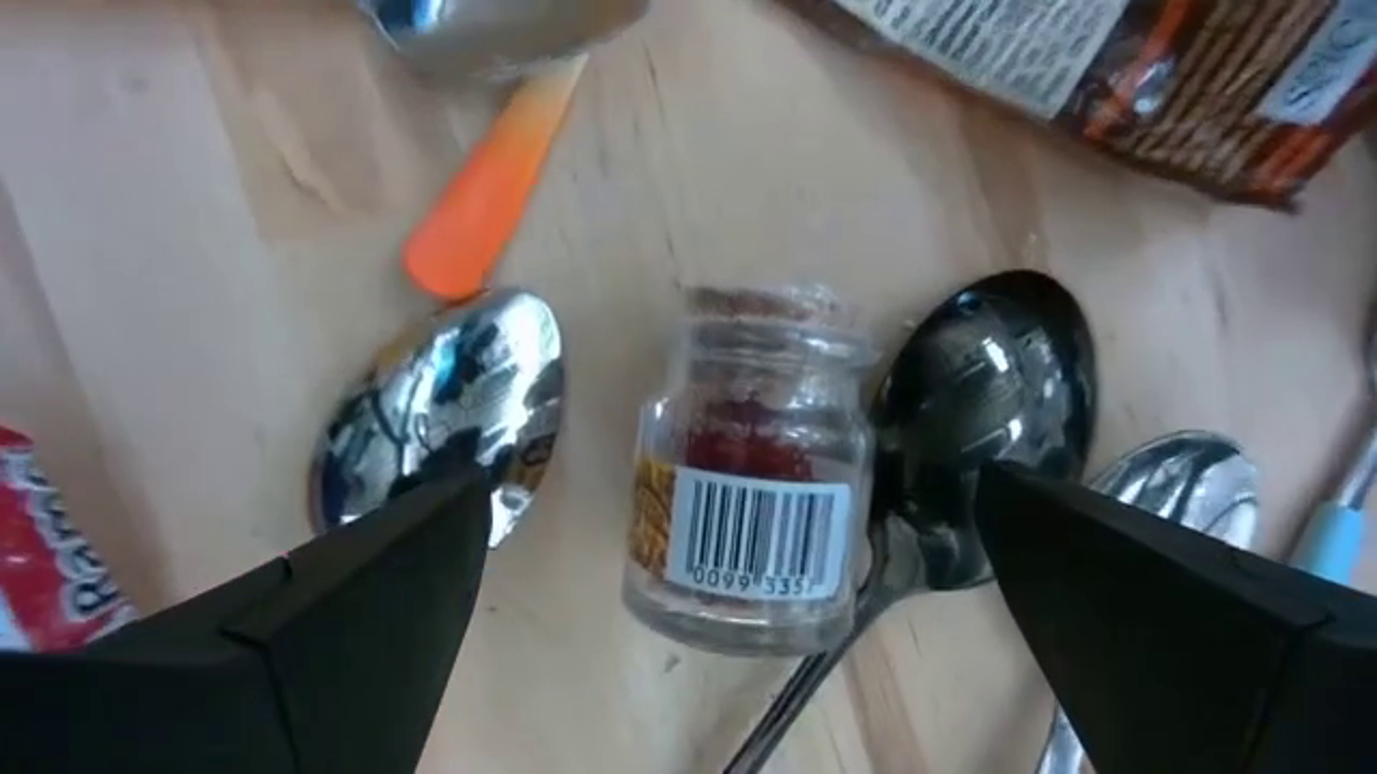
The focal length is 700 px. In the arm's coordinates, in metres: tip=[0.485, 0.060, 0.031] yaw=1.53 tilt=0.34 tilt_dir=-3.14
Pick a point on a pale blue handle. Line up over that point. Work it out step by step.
Pale blue handle: at (1330, 538)
Spot straight below the gripper: (752, 502)
Offset right in the image: about 0.126 m
Offset up in the image: about -0.015 m
Image right, in the arm's axes = (cos(yaw), sin(yaw)) = (cos(1.53), sin(1.53)) = (0.041, 0.999)
Image up, in the arm's axes = (-sin(yaw), cos(yaw)) = (-0.999, 0.041)
Move = offset right * image right + offset up * image up = 0.126 * (0.041, 0.999) + (-0.015) * (-0.999, 0.041) = (0.020, 0.125) m
New position = tip + move = (0.485, 0.060) + (0.020, 0.125) = (0.505, 0.185) m
Distance to move = sqrt(0.020^2 + 0.125^2) = 0.127 m
Already lined up (within 0.02 m)? 0.127 >= 0.02, so no
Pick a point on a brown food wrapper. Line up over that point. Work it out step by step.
Brown food wrapper: at (1216, 89)
Spot straight below the gripper: (752, 502)
Offset right in the image: about 0.082 m
Offset up in the image: about 0.069 m
Image right, in the arm's axes = (cos(yaw), sin(yaw)) = (cos(1.53), sin(1.53)) = (0.041, 0.999)
Image up, in the arm's axes = (-sin(yaw), cos(yaw)) = (-0.999, 0.041)
Move = offset right * image right + offset up * image up = 0.082 * (0.041, 0.999) + 0.069 * (-0.999, 0.041) = (-0.066, 0.085) m
New position = tip + move = (0.485, 0.060) + (-0.066, 0.085) = (0.419, 0.145) m
Distance to move = sqrt((-0.066)^2 + 0.085^2) = 0.108 m
Already lined up (within 0.02 m)? 0.108 >= 0.02, so no
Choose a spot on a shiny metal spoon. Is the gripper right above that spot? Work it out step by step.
Shiny metal spoon: at (452, 407)
Spot straight below the gripper: (752, 502)
Offset right in the image: about -0.055 m
Offset up in the image: about 0.013 m
Image right, in the arm's axes = (cos(yaw), sin(yaw)) = (cos(1.53), sin(1.53)) = (0.041, 0.999)
Image up, in the arm's axes = (-sin(yaw), cos(yaw)) = (-0.999, 0.041)
Move = offset right * image right + offset up * image up = -0.055 * (0.041, 0.999) + 0.013 * (-0.999, 0.041) = (-0.015, -0.054) m
New position = tip + move = (0.485, 0.060) + (-0.015, -0.054) = (0.470, 0.006) m
Distance to move = sqrt((-0.015)^2 + (-0.054)^2) = 0.056 m
Lined up (within 0.02 m)? 0.056 >= 0.02, so no
